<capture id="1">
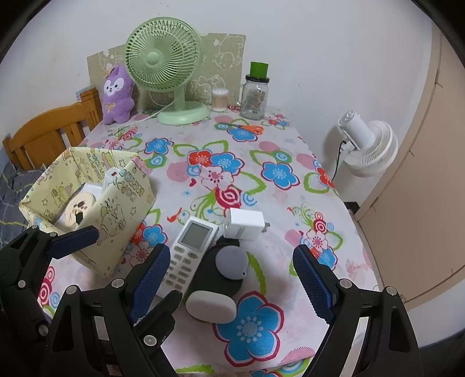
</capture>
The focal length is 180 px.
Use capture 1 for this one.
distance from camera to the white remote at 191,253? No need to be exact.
about 21 centimeters

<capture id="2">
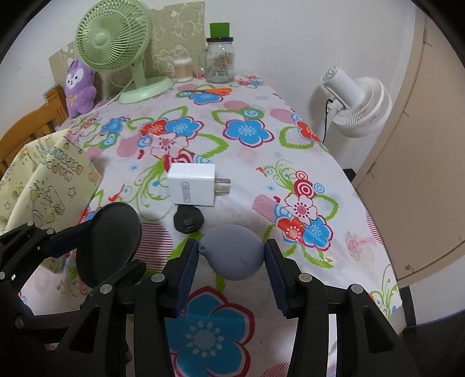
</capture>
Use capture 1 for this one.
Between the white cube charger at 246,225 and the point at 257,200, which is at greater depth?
the point at 257,200

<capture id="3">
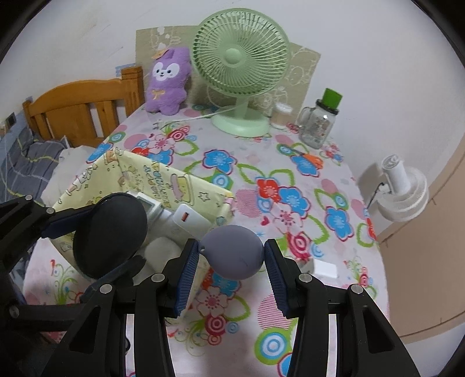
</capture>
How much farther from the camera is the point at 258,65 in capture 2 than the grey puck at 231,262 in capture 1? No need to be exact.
30 centimeters

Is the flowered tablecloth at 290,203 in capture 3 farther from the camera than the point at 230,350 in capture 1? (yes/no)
yes

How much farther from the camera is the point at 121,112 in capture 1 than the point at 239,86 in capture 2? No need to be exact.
6 centimeters

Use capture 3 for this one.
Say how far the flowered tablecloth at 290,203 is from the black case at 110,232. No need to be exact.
about 30 centimeters

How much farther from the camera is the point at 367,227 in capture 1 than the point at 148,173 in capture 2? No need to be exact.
84 centimeters

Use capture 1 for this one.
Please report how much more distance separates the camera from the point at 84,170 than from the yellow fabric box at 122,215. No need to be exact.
about 6 centimeters

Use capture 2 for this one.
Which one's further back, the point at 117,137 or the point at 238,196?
the point at 117,137

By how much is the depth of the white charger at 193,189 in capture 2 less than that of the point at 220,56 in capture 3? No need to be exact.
10 centimeters

